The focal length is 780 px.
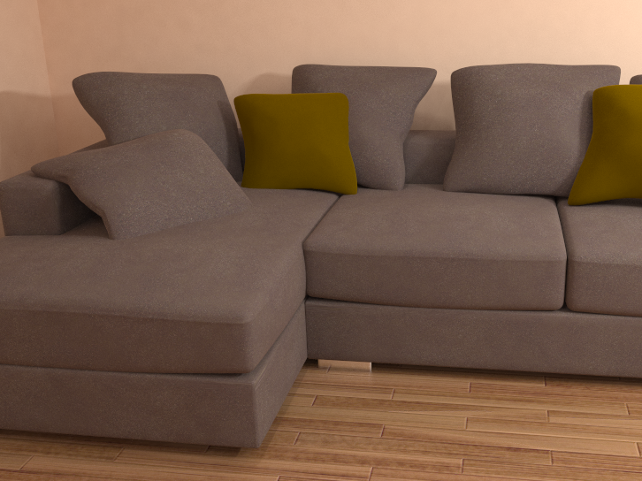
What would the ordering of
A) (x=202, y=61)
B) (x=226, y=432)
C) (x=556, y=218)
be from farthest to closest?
(x=202, y=61) → (x=556, y=218) → (x=226, y=432)

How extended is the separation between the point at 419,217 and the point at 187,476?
1.32m

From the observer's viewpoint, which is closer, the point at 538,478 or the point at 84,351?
the point at 538,478

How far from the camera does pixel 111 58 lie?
14.8ft

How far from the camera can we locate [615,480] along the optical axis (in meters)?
2.39

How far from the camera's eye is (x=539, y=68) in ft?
11.6

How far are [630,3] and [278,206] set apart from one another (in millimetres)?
2038

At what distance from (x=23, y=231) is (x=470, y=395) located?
6.25 ft

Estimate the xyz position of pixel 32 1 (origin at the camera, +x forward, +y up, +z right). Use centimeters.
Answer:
(445, 132, -159)

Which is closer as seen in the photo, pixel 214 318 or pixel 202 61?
pixel 214 318

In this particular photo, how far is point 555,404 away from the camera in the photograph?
2.84 m

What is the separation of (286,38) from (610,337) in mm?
2368

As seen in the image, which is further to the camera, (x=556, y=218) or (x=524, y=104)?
(x=524, y=104)

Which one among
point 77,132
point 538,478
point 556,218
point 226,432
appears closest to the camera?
point 538,478

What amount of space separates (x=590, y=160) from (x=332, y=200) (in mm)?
1155

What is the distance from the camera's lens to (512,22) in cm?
395

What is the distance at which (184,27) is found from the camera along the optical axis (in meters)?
4.35

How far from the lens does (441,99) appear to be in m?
4.15

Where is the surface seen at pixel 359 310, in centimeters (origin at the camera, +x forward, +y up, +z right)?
(305, -27, 15)

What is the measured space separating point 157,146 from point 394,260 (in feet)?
3.68

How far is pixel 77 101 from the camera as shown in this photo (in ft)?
15.2

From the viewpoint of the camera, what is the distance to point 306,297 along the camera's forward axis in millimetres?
3145

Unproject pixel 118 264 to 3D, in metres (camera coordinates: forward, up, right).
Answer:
(2.76, -0.08, -0.69)
